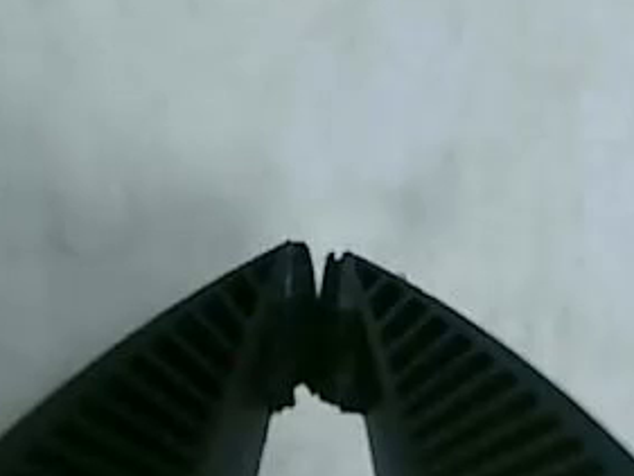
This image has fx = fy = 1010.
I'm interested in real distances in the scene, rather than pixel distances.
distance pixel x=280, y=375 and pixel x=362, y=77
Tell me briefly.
~6.4 cm

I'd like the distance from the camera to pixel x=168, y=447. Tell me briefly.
Around 9.6 cm.

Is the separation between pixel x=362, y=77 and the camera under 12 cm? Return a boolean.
False

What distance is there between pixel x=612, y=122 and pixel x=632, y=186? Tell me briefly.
~1.2 cm

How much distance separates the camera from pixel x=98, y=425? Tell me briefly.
10.0 cm or so.

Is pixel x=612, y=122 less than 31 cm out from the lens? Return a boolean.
True

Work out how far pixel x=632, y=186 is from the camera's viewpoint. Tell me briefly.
18.0 cm or so.

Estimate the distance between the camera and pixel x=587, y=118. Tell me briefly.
Depth: 17.7 cm.

